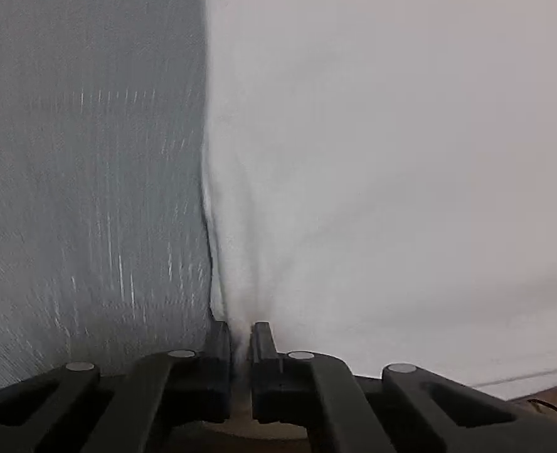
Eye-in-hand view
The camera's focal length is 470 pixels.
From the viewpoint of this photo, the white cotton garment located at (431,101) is 20 cm away.
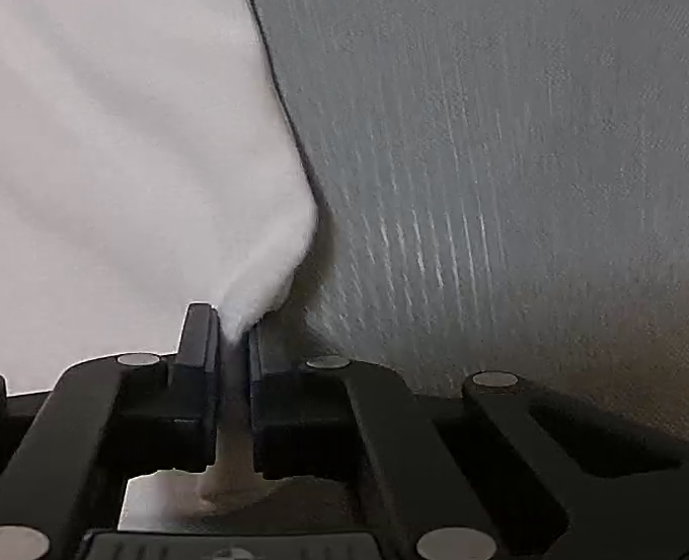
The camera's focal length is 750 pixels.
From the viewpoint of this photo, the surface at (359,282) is 21 cm away.
